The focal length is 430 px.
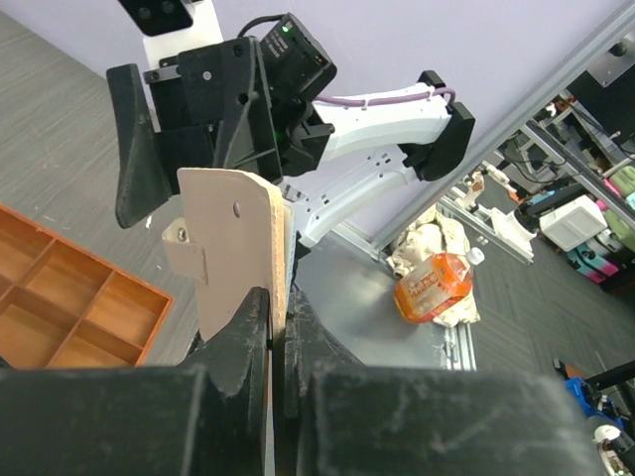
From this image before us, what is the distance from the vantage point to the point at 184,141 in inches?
12.15

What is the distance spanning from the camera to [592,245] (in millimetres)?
4489

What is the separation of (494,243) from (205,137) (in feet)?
4.455

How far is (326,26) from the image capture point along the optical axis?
0.759 meters

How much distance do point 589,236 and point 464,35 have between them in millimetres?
4373

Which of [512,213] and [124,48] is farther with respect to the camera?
[512,213]

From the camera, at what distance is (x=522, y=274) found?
3810 millimetres

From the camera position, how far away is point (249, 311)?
0.370 feet

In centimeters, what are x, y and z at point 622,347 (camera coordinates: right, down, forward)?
(272.6, 98.7, 406.4)

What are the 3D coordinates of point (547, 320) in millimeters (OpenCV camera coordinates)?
(1791, 652, 3510)

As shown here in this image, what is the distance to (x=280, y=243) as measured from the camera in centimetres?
13.1

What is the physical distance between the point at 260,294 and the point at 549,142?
3.227 ft

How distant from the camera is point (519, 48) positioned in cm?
75.2

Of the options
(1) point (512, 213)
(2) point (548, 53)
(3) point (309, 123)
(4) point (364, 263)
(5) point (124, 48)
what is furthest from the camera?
(1) point (512, 213)

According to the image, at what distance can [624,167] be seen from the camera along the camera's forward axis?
4399 millimetres

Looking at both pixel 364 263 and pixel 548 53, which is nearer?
pixel 548 53

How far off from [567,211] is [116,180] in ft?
15.284
